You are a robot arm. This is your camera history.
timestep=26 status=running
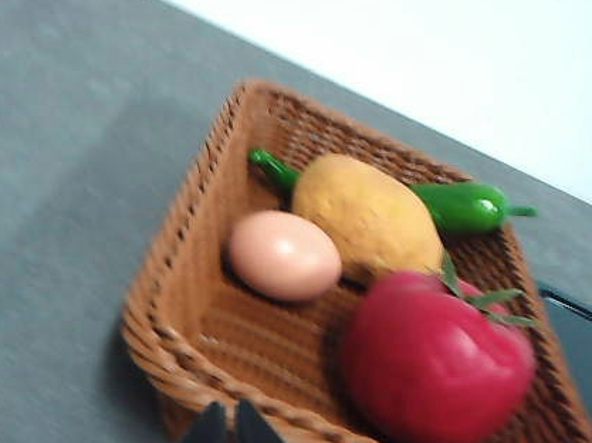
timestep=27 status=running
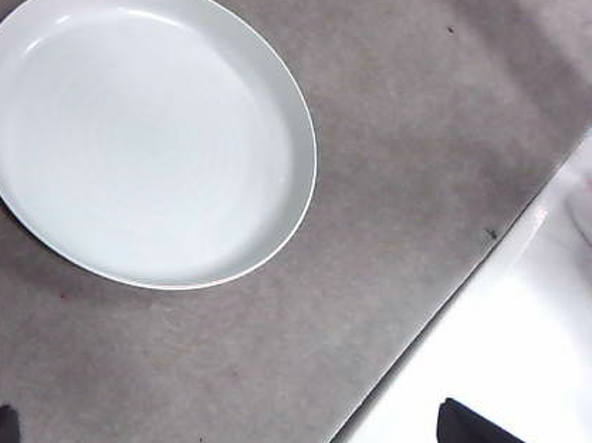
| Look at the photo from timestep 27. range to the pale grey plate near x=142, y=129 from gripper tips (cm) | 26 |
